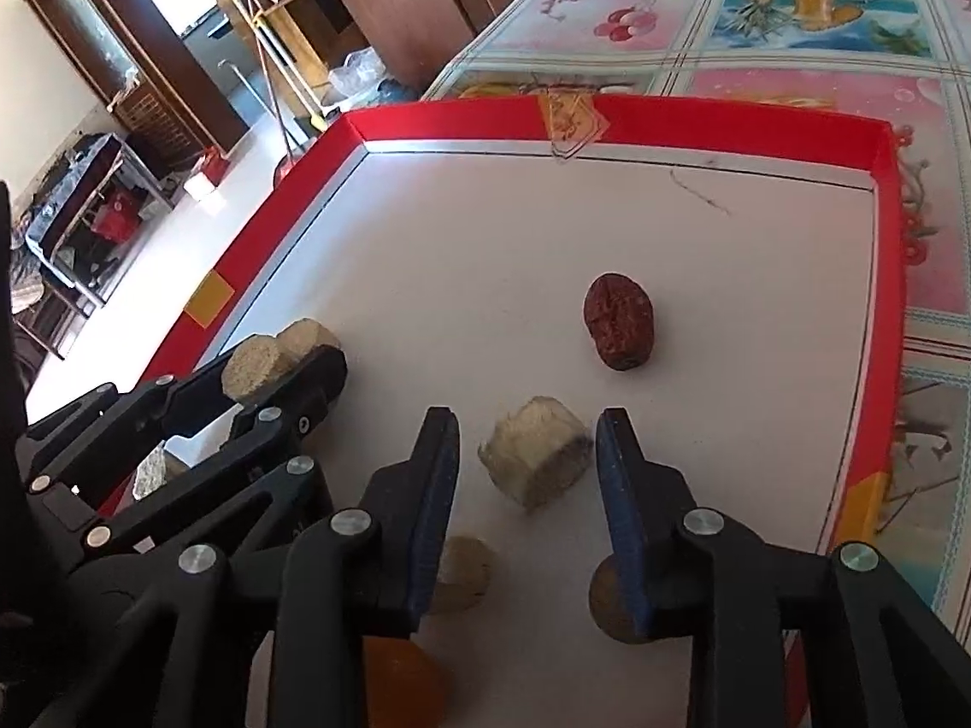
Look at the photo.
Question: Let's figure out how wide the wrinkled red date is.
A. 1.9 cm
B. 7.3 cm
C. 4.7 cm
D. 3.0 cm
Answer: A. 1.9 cm

Question: Which is nearest the camera out of the pale tan block and the wrinkled red date?
A. the pale tan block
B. the wrinkled red date
Answer: A. the pale tan block

Question: Give an estimate of the overall length of the wrinkled red date.
A. 1.4 cm
B. 2.9 cm
Answer: B. 2.9 cm

Question: depth from camera for the tan hexagonal cake
A. 15.8 cm
B. 8.1 cm
Answer: A. 15.8 cm

